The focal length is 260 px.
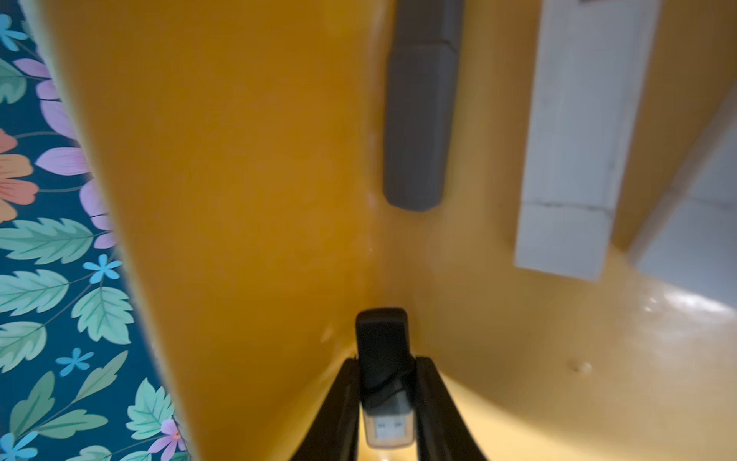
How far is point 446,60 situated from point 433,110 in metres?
0.01

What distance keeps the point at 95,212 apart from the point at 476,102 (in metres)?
0.44

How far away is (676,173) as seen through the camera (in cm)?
4.8

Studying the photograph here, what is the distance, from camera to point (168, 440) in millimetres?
399

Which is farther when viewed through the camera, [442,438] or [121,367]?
[121,367]

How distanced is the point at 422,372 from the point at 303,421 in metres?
0.04

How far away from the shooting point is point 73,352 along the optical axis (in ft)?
1.04

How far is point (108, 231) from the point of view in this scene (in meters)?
0.32

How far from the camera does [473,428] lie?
0.09m

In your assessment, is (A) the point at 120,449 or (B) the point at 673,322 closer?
(B) the point at 673,322

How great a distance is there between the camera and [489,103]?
63 mm

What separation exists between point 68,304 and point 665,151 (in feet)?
1.66

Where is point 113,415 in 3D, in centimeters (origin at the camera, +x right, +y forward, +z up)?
(-35.5, 35.0, -23.9)

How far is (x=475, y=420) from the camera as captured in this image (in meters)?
0.09

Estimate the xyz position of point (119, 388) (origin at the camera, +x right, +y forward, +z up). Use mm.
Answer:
(-347, 351, -206)

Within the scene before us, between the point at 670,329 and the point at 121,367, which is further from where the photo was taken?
the point at 121,367

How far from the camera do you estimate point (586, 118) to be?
51 millimetres

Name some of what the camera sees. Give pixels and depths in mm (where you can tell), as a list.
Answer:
- grey stick (419, 131)
- usb flash drive (383, 351)
- white stick (574, 160): 53 mm
- storage box (247, 200)
